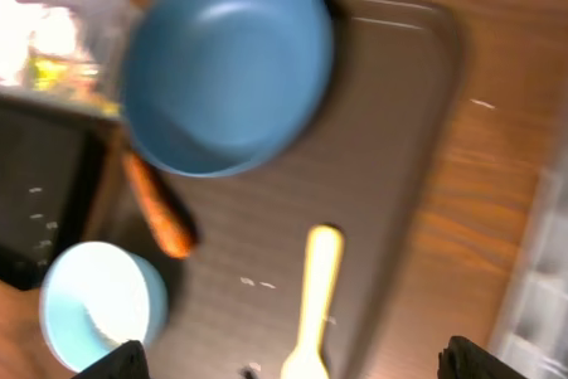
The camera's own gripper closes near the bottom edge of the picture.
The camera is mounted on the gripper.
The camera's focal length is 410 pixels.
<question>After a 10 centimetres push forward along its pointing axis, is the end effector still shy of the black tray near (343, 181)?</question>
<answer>yes</answer>
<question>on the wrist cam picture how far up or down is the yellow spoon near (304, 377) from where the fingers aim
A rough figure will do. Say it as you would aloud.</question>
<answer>down: nineteen centimetres</answer>
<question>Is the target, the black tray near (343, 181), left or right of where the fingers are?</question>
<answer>right</answer>
